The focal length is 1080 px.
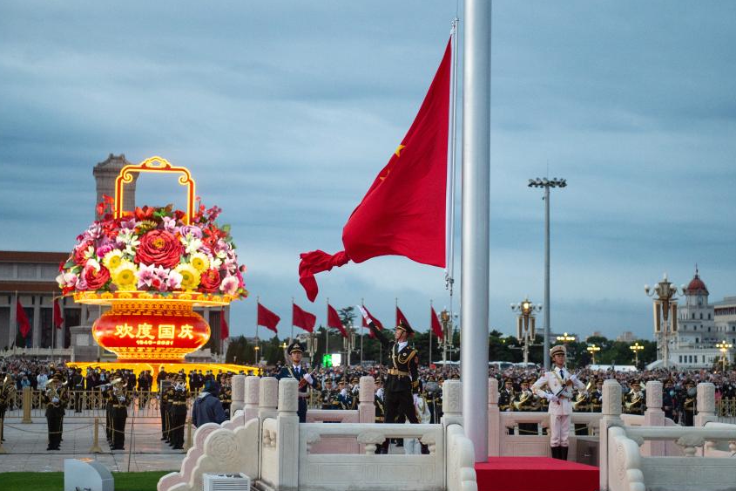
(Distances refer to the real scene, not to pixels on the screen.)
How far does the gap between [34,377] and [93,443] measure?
1813 centimetres

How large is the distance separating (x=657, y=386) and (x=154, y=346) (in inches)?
1179

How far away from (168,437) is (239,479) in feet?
52.0

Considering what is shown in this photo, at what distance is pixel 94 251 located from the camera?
133 ft

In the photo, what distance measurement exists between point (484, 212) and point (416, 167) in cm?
100

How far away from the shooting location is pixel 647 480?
38.3 feet

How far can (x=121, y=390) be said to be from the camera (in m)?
27.2

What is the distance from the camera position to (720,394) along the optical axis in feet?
142

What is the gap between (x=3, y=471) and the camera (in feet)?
65.7

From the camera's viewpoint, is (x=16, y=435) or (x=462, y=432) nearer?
(x=462, y=432)

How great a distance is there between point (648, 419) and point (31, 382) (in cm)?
3251

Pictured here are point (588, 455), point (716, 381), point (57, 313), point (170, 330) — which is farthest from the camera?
point (57, 313)

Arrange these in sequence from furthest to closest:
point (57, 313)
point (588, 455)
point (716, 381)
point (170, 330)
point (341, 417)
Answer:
point (57, 313)
point (716, 381)
point (170, 330)
point (341, 417)
point (588, 455)

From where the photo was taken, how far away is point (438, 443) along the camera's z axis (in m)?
11.5

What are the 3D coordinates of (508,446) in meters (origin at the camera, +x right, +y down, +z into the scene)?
(1.83, 2.63, 14.13)

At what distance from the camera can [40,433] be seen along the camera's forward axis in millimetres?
29187

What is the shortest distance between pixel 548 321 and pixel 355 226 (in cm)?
3110

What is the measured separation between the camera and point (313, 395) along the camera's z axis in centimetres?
3505

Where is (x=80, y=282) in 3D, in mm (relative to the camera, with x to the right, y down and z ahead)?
(-10692, 1362, 40388)

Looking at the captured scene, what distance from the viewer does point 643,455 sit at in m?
12.8

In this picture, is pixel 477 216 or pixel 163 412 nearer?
pixel 477 216

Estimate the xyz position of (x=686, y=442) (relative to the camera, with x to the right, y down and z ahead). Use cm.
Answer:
(351, 217, 1187)

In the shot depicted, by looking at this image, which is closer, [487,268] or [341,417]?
[487,268]
